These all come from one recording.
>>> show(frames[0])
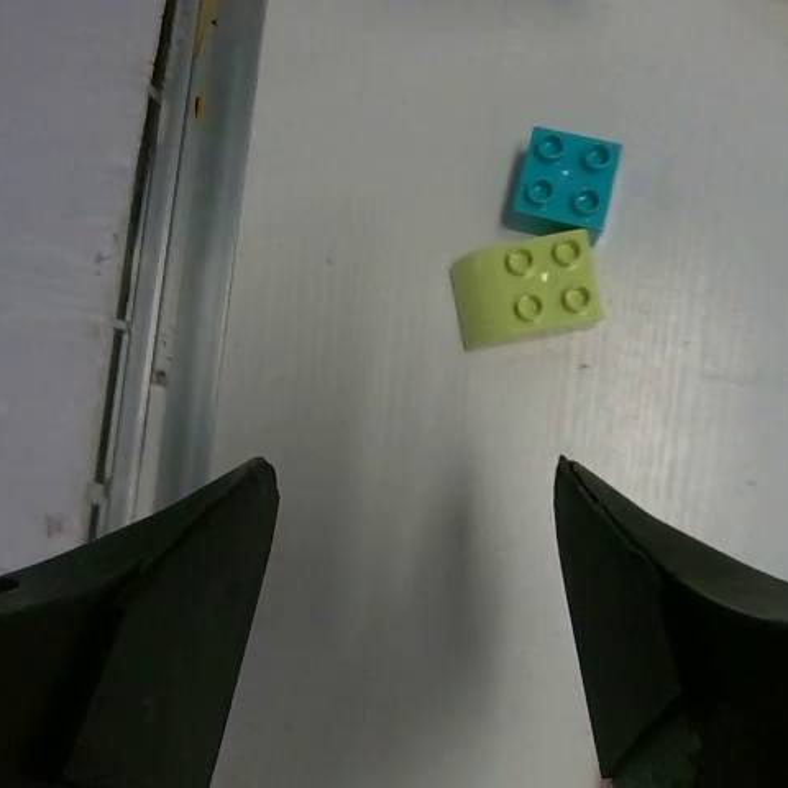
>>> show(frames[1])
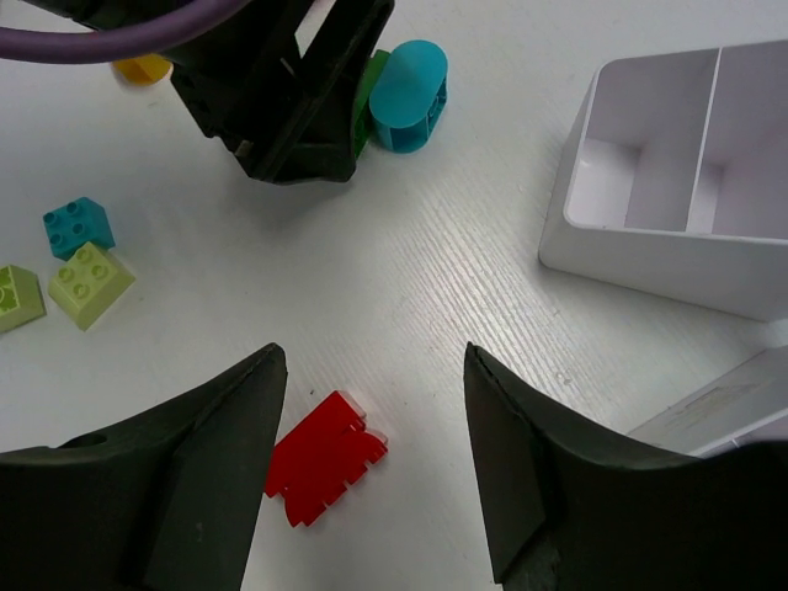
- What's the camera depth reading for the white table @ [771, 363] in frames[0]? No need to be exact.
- ~23 cm
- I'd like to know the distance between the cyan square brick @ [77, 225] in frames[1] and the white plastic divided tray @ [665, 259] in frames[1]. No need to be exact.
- ~35 cm
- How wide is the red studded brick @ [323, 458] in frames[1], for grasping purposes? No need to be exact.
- ~6 cm
